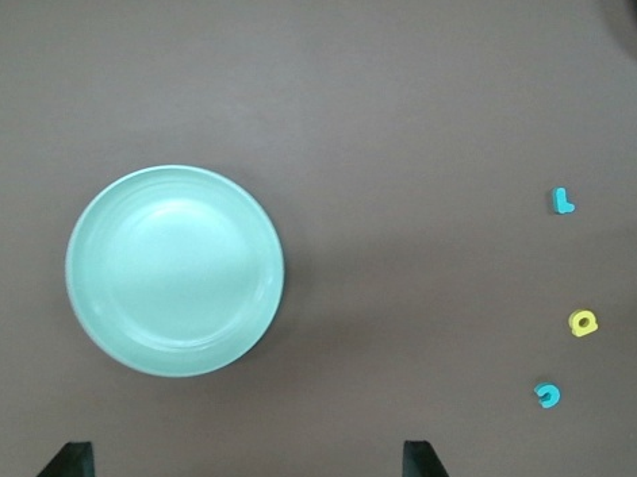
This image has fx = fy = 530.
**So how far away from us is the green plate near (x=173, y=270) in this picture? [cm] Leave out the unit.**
48.5

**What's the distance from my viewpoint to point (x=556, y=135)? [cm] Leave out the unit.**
52.6

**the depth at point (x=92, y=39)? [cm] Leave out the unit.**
46.3

